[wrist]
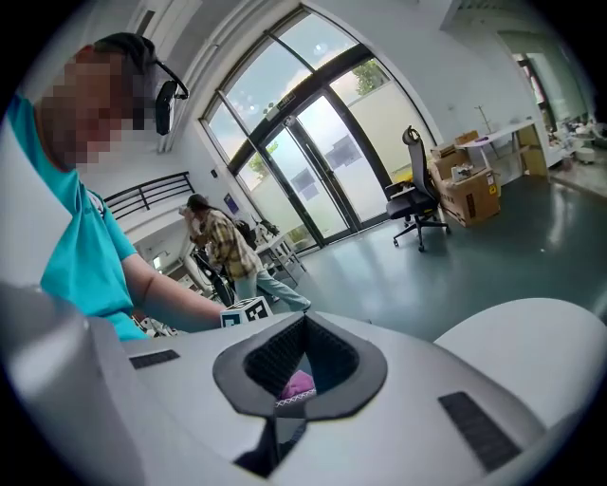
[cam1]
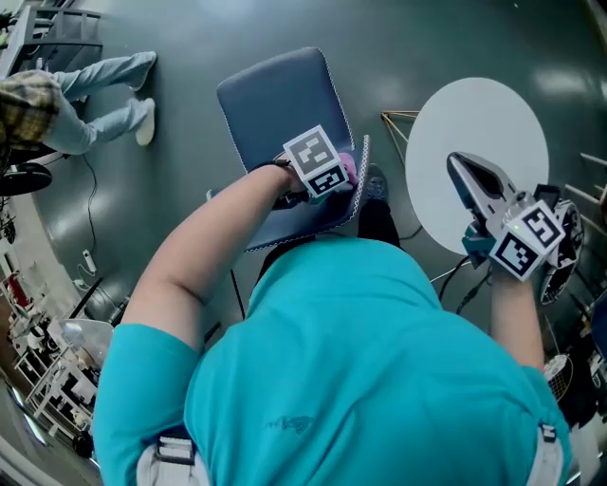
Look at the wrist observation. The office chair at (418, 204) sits 1.19 meters from the camera.
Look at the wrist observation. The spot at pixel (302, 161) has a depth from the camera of 2.43 meters.
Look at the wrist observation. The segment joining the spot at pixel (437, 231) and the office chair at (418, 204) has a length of 0.54 meters.
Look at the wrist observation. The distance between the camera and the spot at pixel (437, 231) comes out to 1.35 meters.
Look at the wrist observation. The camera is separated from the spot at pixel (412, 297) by 0.98 meters.
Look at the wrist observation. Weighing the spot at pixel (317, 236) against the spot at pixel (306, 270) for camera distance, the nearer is the spot at pixel (306, 270).
